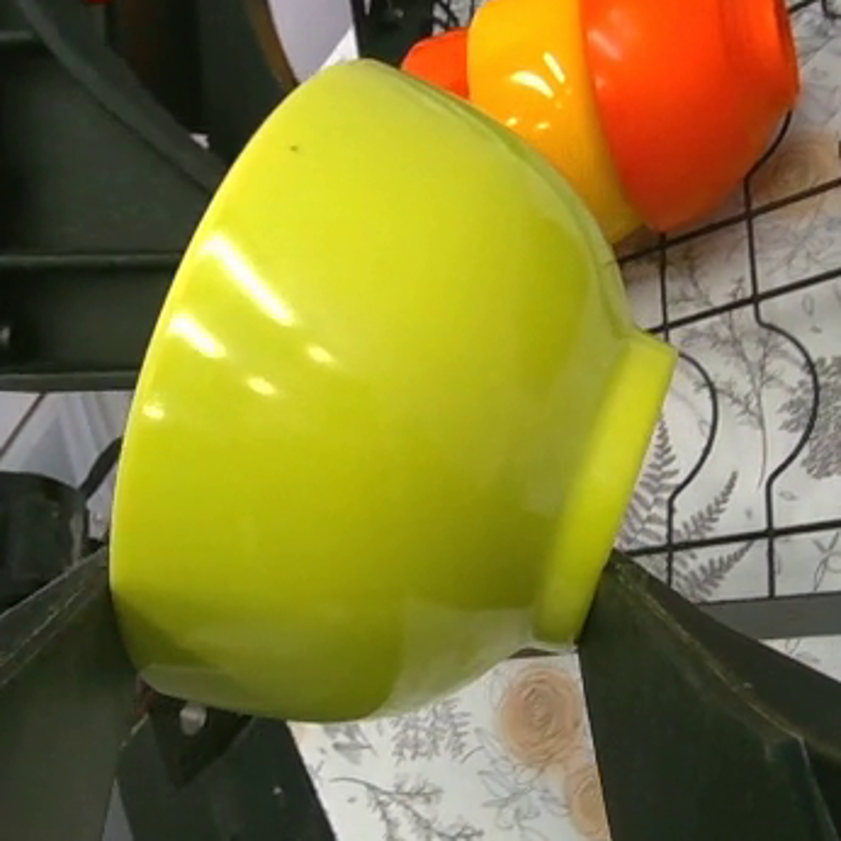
Jaw opening for the yellow bowl near (399, 399)?
a) 14 cm
b) 7 cm
Answer: b) 7 cm
What distance separates the yellow bowl near (399, 399) from the camera?
a) 3 cm
b) 6 cm
c) 22 cm
d) 12 cm
Answer: d) 12 cm
